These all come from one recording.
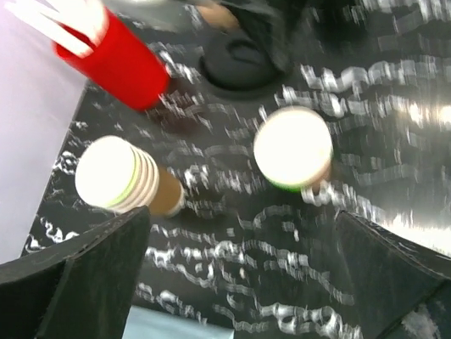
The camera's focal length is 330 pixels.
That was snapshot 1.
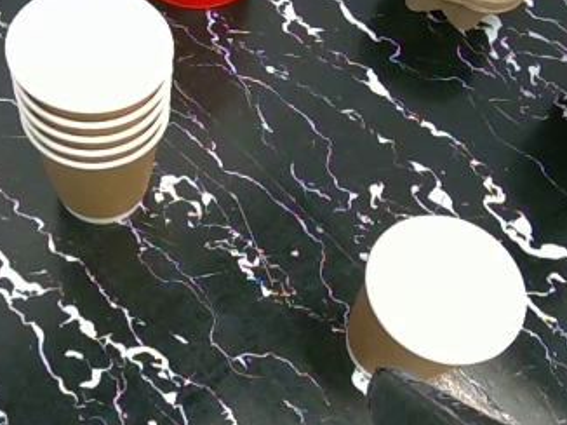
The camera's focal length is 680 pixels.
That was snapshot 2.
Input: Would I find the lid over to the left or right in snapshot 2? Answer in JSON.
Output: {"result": "left"}
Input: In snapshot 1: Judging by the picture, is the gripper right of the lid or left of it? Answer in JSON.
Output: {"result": "right"}
